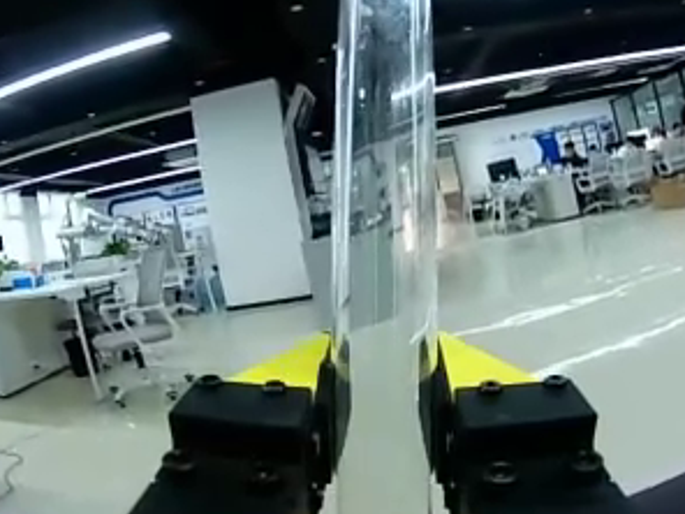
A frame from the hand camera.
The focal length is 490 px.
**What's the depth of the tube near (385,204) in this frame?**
Approximately 0.10 m

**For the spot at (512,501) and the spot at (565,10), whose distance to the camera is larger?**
The spot at (565,10)

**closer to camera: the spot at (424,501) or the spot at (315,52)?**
The spot at (424,501)

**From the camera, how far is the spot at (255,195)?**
Approximately 5.04 m

